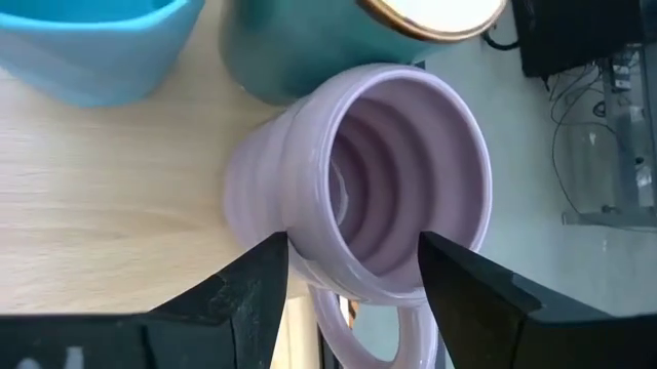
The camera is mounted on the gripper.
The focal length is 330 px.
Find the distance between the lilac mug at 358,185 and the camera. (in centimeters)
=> I'd estimate 17.6 centimeters.
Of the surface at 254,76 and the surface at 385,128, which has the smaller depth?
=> I'd say the surface at 385,128.
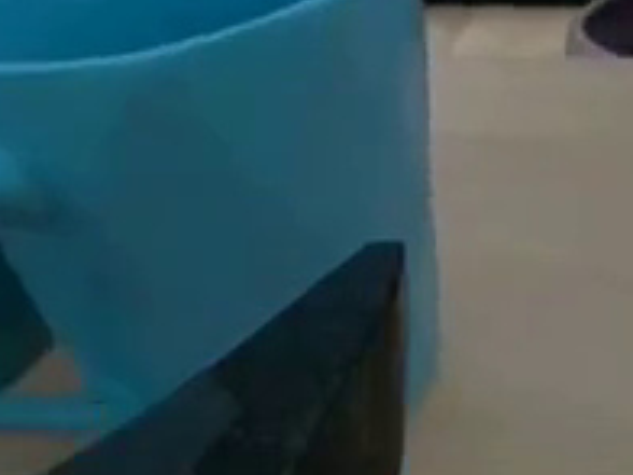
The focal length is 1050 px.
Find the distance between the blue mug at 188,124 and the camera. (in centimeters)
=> I'd estimate 15.8 centimeters.
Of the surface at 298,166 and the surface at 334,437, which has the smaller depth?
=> I'd say the surface at 334,437.
